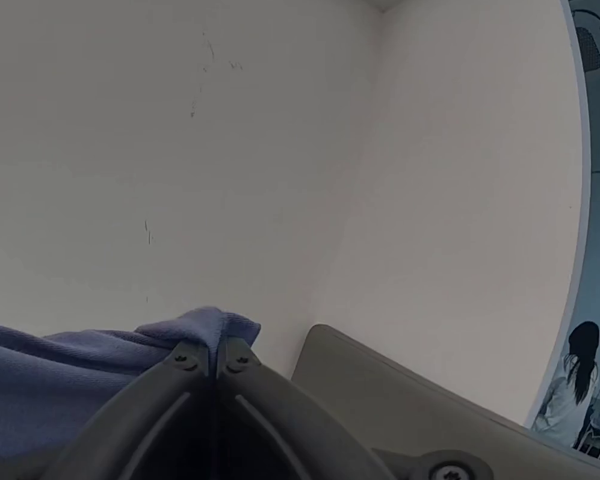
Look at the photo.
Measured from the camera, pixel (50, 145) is 0.763 metres away.
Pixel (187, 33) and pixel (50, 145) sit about 0.575 metres from each other.
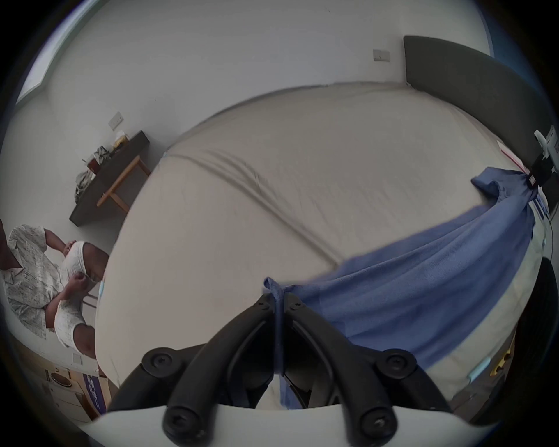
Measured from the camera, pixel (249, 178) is 0.380 metres away.
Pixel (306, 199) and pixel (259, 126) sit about 0.466 metres from each other.
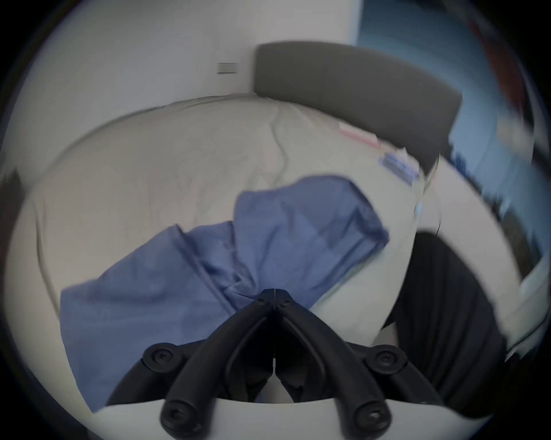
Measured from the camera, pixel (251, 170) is 0.337 metres away.
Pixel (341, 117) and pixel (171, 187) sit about 0.956 metres from each other.
